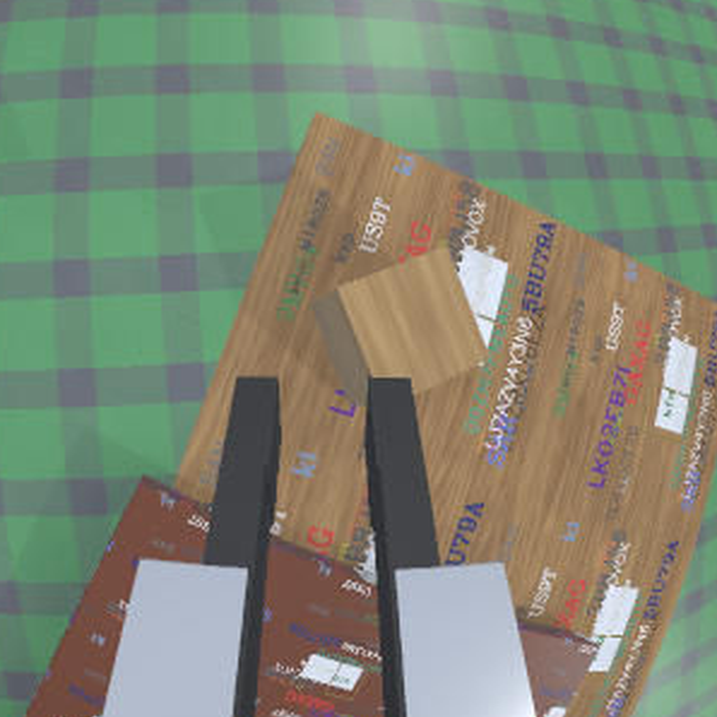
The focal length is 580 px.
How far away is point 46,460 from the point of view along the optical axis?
23.4 cm

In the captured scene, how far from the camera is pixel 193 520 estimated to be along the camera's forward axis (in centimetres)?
22.9

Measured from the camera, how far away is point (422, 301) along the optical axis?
23.2cm

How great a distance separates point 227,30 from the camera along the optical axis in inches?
10.34

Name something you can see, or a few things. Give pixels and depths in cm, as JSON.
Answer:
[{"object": "block", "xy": [400, 326], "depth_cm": 22.9}]

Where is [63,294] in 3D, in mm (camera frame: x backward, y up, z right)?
(-238, 24, -132)

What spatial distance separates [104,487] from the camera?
0.24 metres

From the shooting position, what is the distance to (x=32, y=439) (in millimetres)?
233

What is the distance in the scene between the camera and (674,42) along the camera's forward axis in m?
0.36

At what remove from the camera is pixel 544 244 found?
311mm
